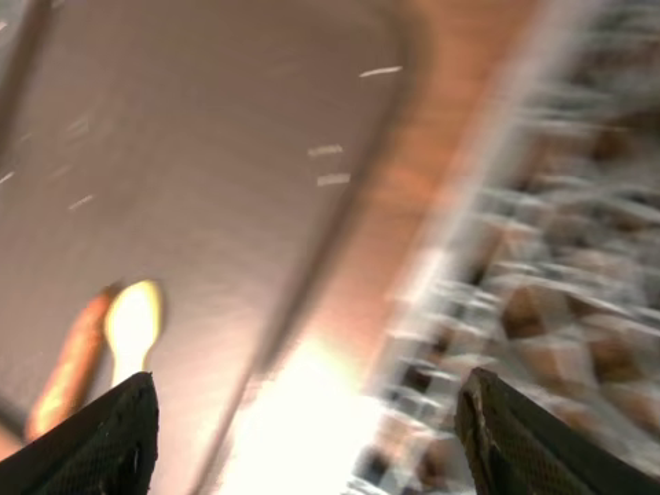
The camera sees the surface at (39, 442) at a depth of 0.063 metres.
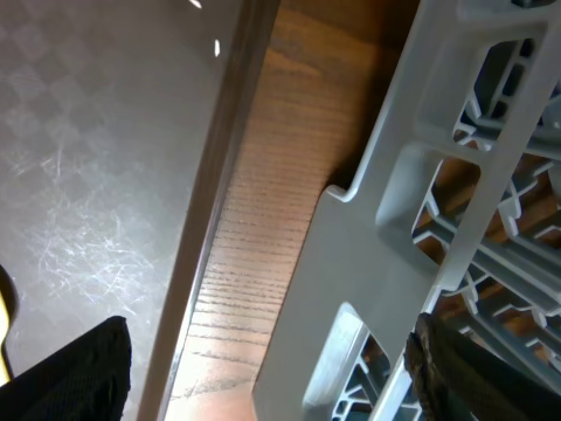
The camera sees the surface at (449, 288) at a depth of 0.115 metres.
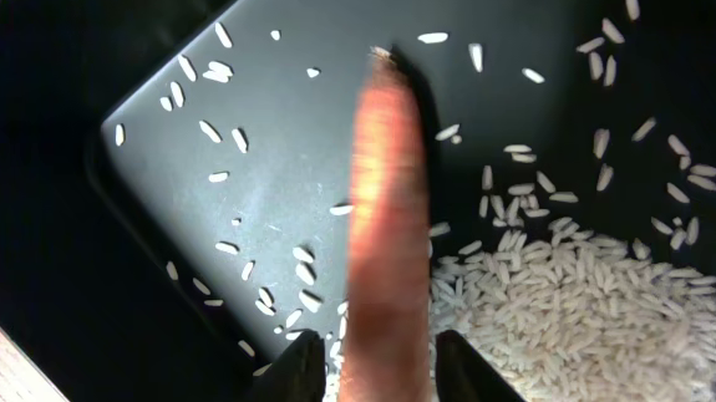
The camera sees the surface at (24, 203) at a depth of 0.108 metres.
